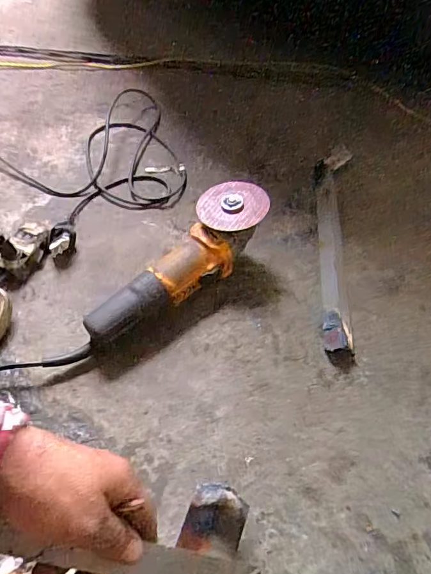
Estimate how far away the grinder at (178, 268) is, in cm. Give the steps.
Edge pixels: (254, 183), (96, 347)
Physical span ≈ 29.4 cm
Apparent span = √((254 - 96)² + (347 - 183)²) = 228 px
Focal length ≈ 460 px
Depth = focal length · physical span / apparent span = 460 · 29.4 / 228 = 59.3 cm
